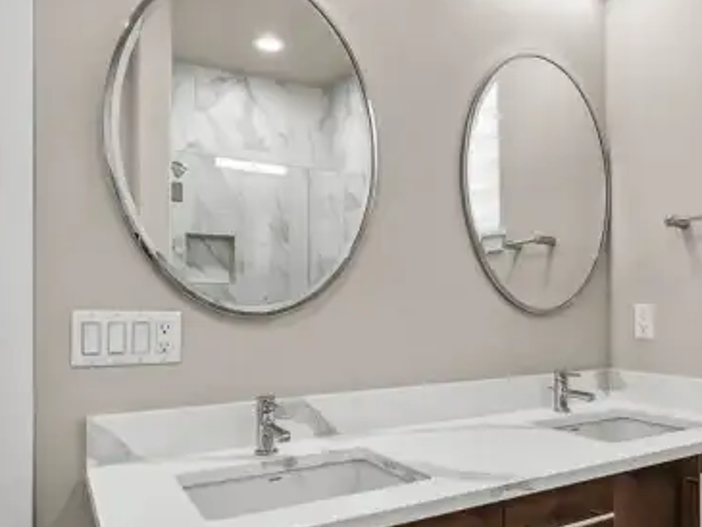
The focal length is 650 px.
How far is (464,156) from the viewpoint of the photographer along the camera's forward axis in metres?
1.87

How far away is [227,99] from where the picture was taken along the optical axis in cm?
157

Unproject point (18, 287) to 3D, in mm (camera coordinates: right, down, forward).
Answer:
(-619, 49, 1327)

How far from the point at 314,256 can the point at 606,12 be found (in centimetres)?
143

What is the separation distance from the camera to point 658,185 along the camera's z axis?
2.00 m

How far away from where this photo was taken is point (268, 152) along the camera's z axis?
1.62 metres

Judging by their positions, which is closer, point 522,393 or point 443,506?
point 443,506

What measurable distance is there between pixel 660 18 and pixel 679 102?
0.30 meters

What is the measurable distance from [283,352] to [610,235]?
1.24m

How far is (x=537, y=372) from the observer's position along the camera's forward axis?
6.53 feet

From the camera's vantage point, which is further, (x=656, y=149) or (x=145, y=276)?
(x=656, y=149)

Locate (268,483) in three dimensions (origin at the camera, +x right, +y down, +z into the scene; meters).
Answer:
(-0.17, 0.46, 1.38)

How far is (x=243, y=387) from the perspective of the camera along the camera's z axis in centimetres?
153

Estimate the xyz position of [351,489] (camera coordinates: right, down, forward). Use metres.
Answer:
(0.00, 0.51, 1.45)

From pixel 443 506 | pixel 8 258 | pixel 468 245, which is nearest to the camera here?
pixel 443 506

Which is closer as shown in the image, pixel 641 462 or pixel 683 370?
pixel 641 462

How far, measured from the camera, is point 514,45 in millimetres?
2019

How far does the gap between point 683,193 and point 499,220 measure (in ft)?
1.92

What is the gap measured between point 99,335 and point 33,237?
0.22 metres

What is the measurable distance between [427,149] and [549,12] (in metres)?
0.71

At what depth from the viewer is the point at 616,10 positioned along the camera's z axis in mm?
2184

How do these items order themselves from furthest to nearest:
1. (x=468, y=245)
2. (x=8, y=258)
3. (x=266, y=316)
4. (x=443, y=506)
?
1. (x=468, y=245)
2. (x=266, y=316)
3. (x=8, y=258)
4. (x=443, y=506)

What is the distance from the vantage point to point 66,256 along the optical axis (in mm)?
1385
